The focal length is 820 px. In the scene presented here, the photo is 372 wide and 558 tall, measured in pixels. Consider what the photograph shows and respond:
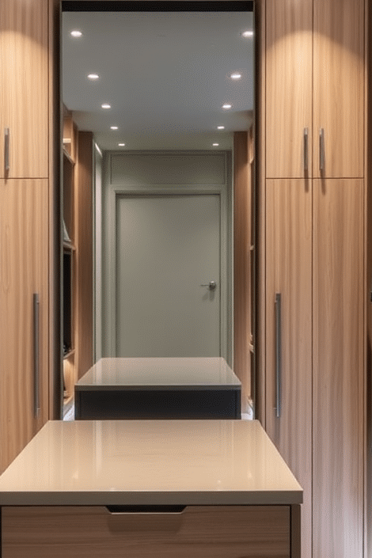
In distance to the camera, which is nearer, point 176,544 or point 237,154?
point 176,544

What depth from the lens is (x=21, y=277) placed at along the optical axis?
3635 mm

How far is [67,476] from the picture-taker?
6.17 ft

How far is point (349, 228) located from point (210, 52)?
1.04 meters

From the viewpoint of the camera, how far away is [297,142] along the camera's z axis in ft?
12.1

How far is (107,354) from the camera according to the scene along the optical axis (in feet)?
12.4

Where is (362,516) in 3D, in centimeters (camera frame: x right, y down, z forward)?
(79, 106, 362)

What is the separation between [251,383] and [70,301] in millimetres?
917

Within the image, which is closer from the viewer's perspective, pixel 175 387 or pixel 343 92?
pixel 175 387

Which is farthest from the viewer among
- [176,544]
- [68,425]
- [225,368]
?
[225,368]

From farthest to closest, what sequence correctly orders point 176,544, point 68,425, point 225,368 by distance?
point 225,368 > point 68,425 > point 176,544

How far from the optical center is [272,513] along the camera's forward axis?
5.95 ft

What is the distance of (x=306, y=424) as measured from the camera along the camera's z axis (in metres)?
3.63

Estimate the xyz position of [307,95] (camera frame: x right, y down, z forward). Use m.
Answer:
(0.54, -0.81, 3.70)

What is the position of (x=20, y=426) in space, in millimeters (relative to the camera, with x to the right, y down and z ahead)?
(-734, 656, 3593)

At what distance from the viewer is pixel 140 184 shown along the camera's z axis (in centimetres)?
380

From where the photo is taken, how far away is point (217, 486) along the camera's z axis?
5.89 ft

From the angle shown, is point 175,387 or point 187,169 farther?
point 187,169

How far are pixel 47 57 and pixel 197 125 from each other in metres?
0.73

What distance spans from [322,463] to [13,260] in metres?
1.65

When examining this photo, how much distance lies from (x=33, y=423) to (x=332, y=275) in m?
1.49

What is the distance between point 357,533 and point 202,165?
180 centimetres

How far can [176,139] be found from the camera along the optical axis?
382cm
